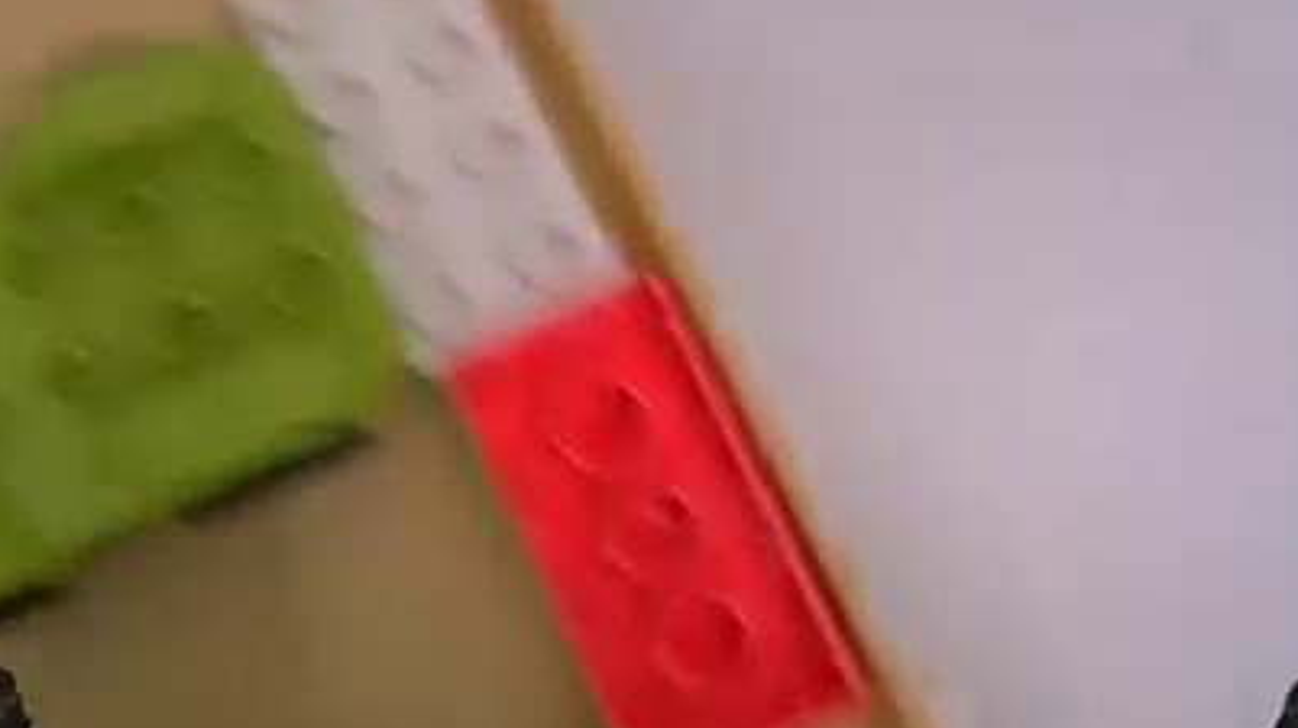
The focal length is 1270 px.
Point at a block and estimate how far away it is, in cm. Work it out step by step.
Pixel: (694, 609)
Edges: (547, 589), (769, 483)
Span in pixels = √((769 - 547)² + (589 - 483)²) = 246 px
Real span ≈ 3.3 cm
Depth = focal length × real span / span in pixels = 1270 × 3.3 / 246 = 17.0 cm
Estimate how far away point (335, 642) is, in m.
0.185
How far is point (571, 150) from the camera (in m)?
0.183
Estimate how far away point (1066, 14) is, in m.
0.191
